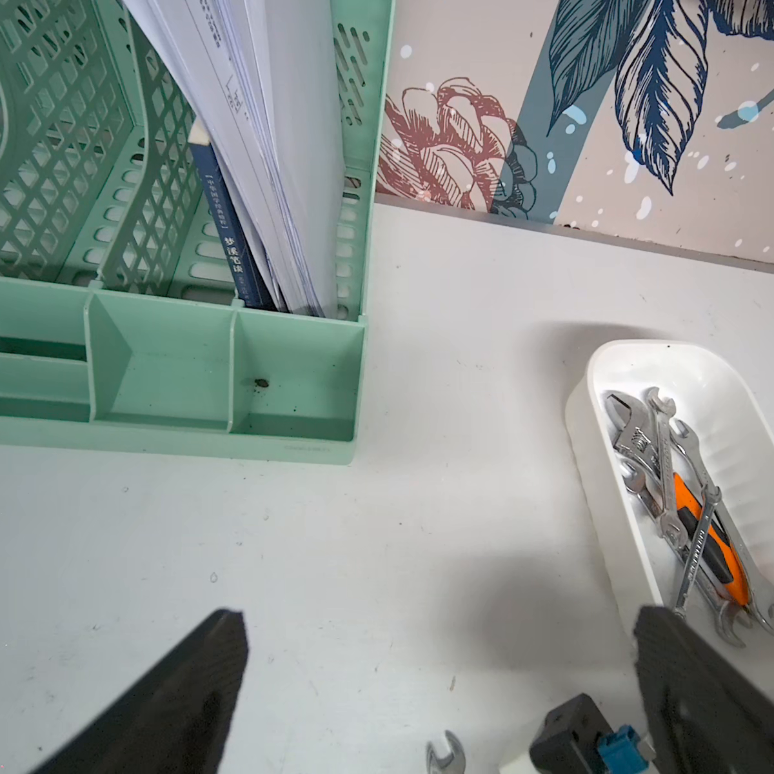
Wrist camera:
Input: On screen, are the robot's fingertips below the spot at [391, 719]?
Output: No.
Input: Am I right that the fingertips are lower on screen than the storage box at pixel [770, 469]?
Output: Yes.
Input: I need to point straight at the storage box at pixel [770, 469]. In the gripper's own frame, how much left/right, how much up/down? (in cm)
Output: 27.5 cm to the right, 14.0 cm down.
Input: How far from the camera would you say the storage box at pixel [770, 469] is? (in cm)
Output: 36.3 cm.
